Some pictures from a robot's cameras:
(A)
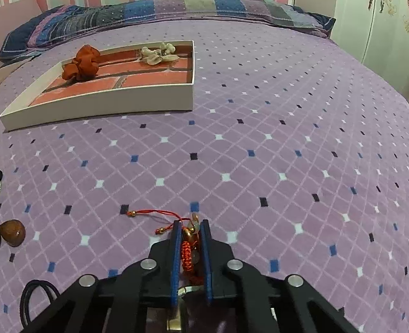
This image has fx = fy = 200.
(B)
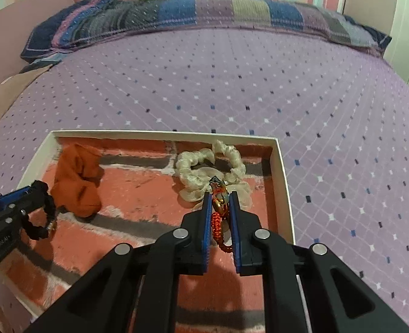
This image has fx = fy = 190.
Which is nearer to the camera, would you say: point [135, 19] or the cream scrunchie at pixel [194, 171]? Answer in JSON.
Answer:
{"result": "cream scrunchie at pixel [194, 171]"}
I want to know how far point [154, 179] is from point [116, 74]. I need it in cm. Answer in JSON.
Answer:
{"result_cm": 33.8}
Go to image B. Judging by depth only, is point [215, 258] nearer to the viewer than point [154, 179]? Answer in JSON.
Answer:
{"result": true}
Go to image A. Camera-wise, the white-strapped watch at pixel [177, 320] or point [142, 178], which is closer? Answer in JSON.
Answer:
{"result": "white-strapped watch at pixel [177, 320]"}
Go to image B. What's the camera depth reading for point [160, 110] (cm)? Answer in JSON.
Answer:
{"result_cm": 28.2}
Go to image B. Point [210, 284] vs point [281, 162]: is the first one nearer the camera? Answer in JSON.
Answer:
{"result": true}
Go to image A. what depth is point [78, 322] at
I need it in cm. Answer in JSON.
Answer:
{"result_cm": 3.4}
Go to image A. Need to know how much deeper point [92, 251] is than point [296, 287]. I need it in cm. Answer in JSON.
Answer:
{"result_cm": 5.9}
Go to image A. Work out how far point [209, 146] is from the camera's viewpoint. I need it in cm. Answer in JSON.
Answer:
{"result_cm": 18.8}
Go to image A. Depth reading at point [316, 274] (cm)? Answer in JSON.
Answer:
{"result_cm": 11.0}
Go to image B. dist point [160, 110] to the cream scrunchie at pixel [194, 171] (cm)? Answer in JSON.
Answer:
{"result_cm": 14.4}
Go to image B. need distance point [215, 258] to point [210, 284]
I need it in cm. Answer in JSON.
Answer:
{"result_cm": 2.5}
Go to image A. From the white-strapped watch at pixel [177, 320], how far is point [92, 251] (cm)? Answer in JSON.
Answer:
{"result_cm": 8.6}
